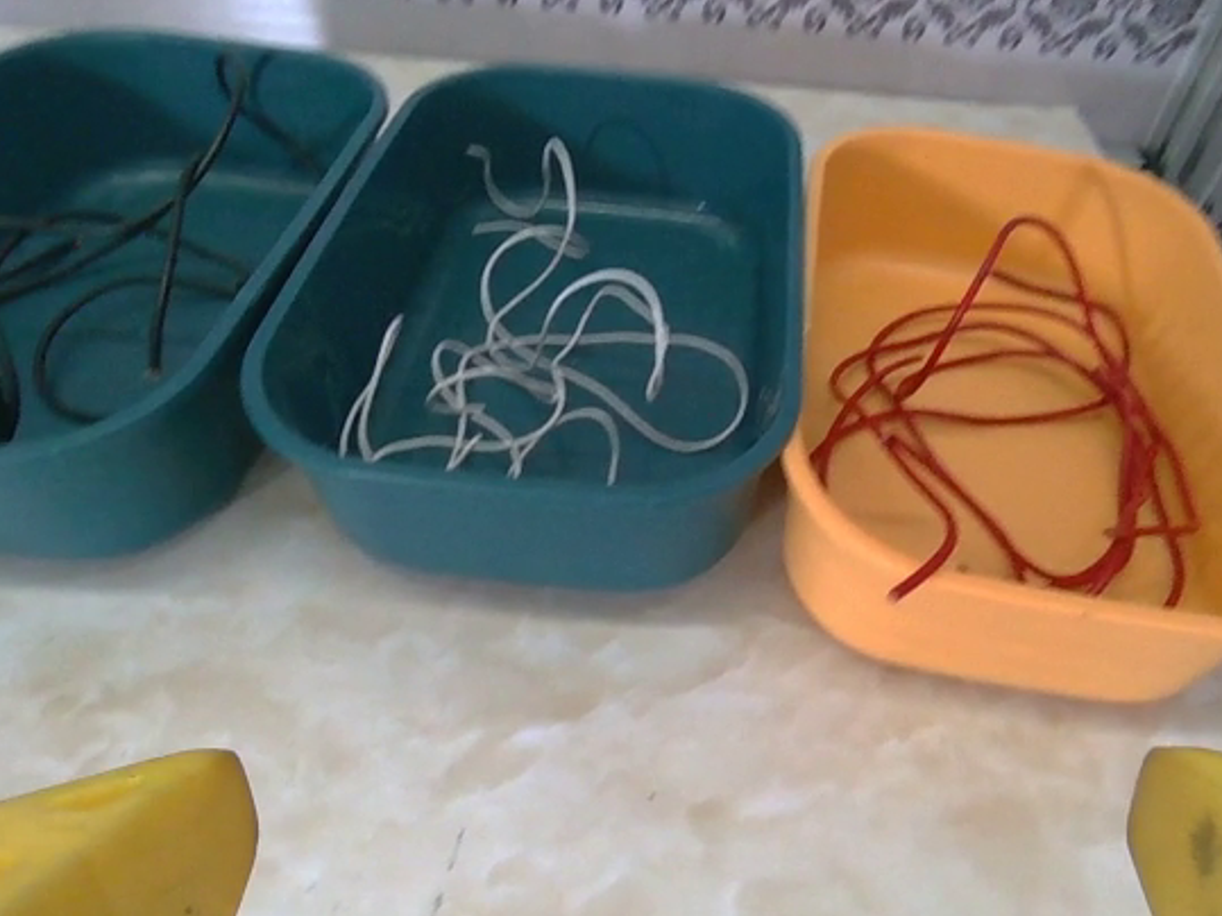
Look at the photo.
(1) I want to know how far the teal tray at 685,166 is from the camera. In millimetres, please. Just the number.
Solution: 412
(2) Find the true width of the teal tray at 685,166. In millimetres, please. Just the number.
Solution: 161
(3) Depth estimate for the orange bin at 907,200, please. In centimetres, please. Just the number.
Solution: 40.2
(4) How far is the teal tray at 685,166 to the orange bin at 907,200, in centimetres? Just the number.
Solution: 10.3
